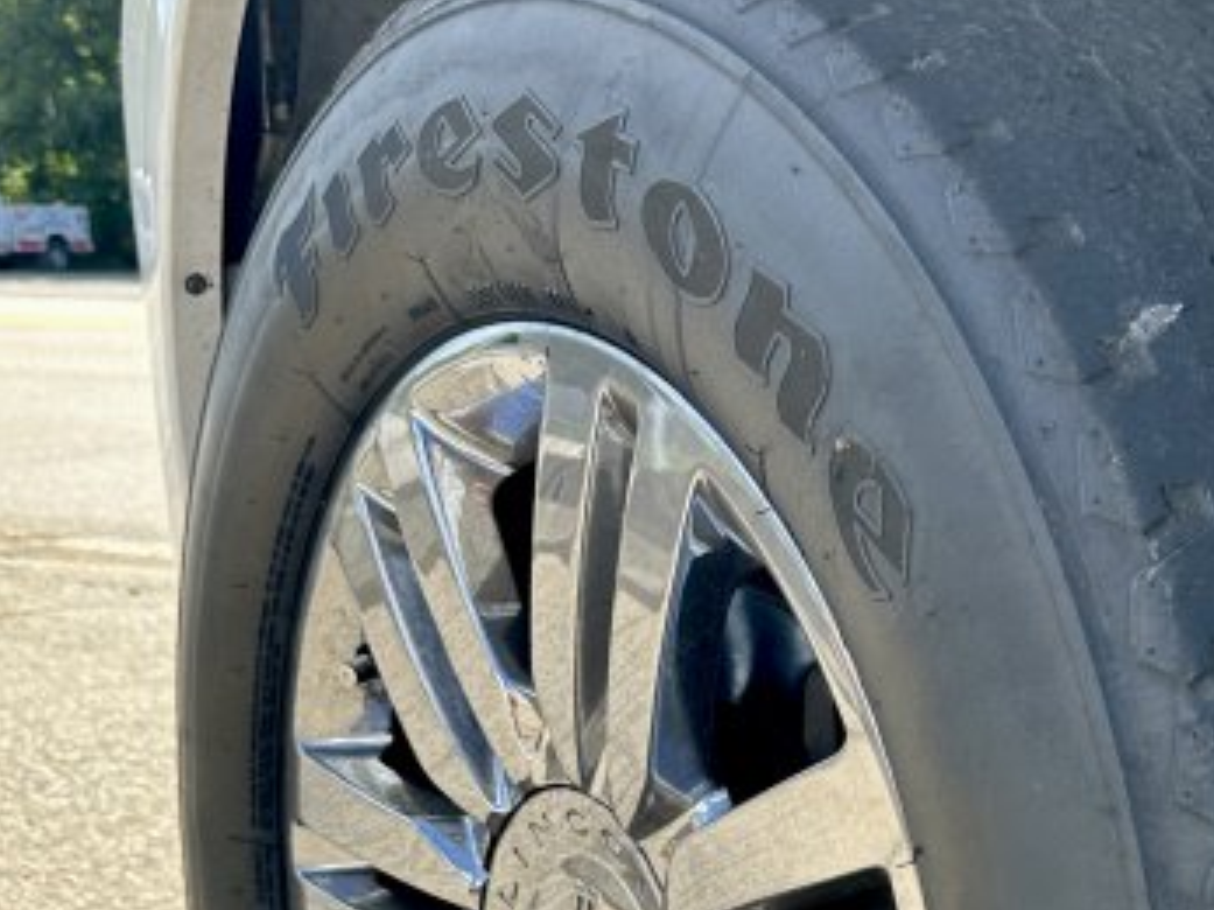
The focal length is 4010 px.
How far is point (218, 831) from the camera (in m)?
1.98
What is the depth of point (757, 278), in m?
1.51
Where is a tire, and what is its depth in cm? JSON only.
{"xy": [1107, 880], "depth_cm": 140.5}
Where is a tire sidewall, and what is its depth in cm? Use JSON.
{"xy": [1009, 887], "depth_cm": 143.8}
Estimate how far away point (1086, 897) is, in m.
1.41
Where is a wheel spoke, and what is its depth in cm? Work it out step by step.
Position in the image: (641, 617)
Endpoints: (624, 820), (662, 414)
Size in the image = √((662 − 624)² + (820 − 414)²) = 408 px
Physical size ≈ 16.8 cm
Depth = focal length × physical size / size in the image = 4010 × 16.8 / 408 = 165.1 cm
